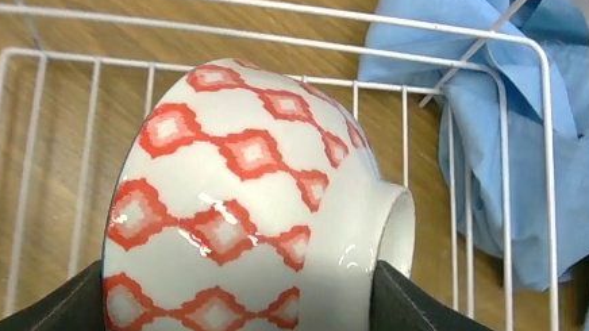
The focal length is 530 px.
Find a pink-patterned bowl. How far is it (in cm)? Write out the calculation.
Location: (255, 215)
Edges: (112, 203), (368, 294)
Size in the image = √((368 - 112)² + (294 - 203)²) = 272 px
Real size ≈ 6.6 cm
Depth = focal length × real size / size in the image = 530 × 6.6 / 272 = 12.9 cm
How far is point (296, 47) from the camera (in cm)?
33.6
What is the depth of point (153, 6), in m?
0.325
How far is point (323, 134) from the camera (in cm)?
13.7
